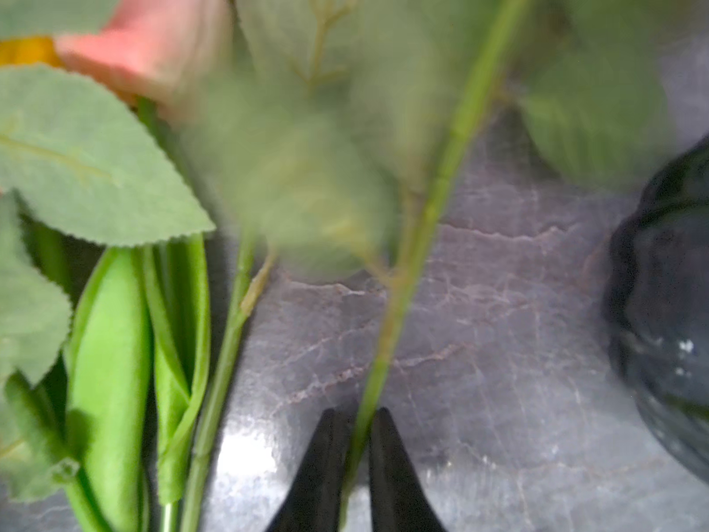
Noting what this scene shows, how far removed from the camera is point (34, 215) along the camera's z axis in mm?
72

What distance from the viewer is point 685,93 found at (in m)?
0.091

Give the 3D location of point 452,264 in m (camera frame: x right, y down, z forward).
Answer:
(0.031, -0.001, 0.095)

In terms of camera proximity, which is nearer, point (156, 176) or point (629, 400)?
point (156, 176)

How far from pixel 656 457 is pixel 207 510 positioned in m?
0.149

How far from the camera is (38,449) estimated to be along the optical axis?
0.267 ft

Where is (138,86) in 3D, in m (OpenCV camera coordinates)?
(-0.054, -0.042, 0.072)

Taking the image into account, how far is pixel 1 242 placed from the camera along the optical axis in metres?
0.073

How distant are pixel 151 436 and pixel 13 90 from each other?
0.307ft

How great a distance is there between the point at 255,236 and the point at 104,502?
0.083 meters

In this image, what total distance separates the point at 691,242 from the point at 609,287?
0.027 metres

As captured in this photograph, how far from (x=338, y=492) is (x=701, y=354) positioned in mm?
92

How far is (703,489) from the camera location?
0.099 m

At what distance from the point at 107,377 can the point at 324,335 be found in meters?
0.061

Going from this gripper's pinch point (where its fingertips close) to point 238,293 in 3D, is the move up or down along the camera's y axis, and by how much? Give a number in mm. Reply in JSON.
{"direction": "up", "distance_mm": 40}

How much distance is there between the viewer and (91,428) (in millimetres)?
84

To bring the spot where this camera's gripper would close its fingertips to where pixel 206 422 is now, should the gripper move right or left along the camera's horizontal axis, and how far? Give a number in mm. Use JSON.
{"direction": "left", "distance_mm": 48}

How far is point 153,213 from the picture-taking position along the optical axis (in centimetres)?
6.8

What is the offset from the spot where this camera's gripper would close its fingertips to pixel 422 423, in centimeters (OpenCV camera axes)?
(2.2, -0.1, 0.2)

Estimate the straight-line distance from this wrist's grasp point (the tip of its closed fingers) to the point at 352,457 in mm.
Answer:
11

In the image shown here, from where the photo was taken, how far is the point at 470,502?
10.0 centimetres

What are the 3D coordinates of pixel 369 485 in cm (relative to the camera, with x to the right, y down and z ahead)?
(0.5, 6.2, 9.2)

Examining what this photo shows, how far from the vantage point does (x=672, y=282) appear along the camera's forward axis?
0.236 feet

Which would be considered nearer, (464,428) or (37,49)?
(37,49)

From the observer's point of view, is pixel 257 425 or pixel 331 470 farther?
pixel 257 425
